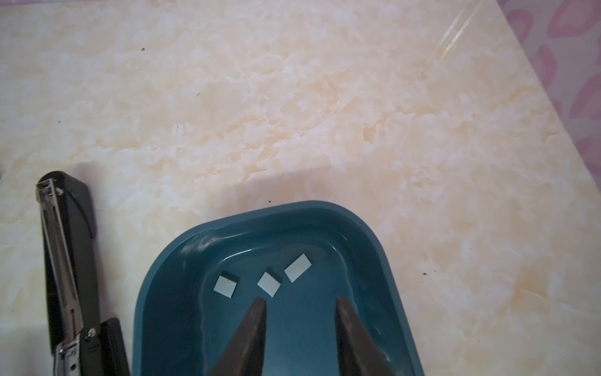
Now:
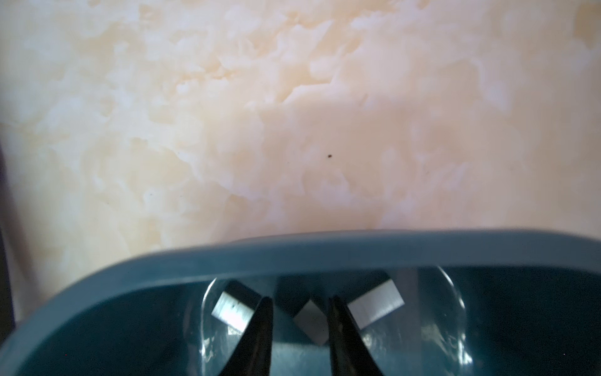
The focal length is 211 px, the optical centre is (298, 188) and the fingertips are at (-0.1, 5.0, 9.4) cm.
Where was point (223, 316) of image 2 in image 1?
[219, 289]
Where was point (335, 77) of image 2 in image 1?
[268, 167]
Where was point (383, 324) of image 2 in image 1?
[304, 278]
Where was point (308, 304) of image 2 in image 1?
[264, 273]
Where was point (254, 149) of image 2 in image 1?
[233, 203]
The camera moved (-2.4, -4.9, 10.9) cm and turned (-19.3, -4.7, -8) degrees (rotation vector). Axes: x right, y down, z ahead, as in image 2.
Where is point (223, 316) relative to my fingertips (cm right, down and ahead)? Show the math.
Same point in image 1: (219, 289)
Lens distortion: small
Without the rotation = (219, 289) rotated by (19.3, 4.7, 8) degrees = (237, 201)
Disparity in y = 201 - 316 = -115 px
Pixels from centre = 201 - 188 = 13 px
Depth = (focal length · move down - pixels from centre · move ahead) / disparity = (211 · (-4.9) - 13 · 10.9) / (-115) = (-1033.9 - 141.7) / (-115) = -1175.6 / (-115) = 10.2 cm
Right of the camera ≈ -3.7 cm
Down from the camera ≈ 5.8 cm
From the fingertips = (right, down, depth) - fingertips = (-3.7, 5.8, 10.2) - (-0.1, 5.0, 9.4) = (-3.6, 0.8, 0.8) cm
Is that point where the fingertips would close? maybe
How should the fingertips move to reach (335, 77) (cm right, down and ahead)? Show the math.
Same point in image 1: (268, 167)
Lens distortion: small
Without the rotation = (268, 167) rotated by (19.3, 4.7, 8) degrees = (292, 87)
Disparity in x = 292 - 335 = -43 px
Pixels from centre = 292 - 298 = -6 px
Depth = (focal length · move right - pixels from centre · move ahead) / disparity = (211 · (-2.4) - (-6) · 10.9) / (-43) = (-506.4 - (-65.4)) / (-43) = -441 / (-43) = 10.3 cm
Right of the camera ≈ 1.8 cm
Down from the camera ≈ -5.1 cm
From the fingertips = (right, down, depth) - fingertips = (1.8, -5.1, 10.3) - (-0.1, 5.0, 9.4) = (1.9, -10.1, 0.9) cm
Is that point where the fingertips would close? no
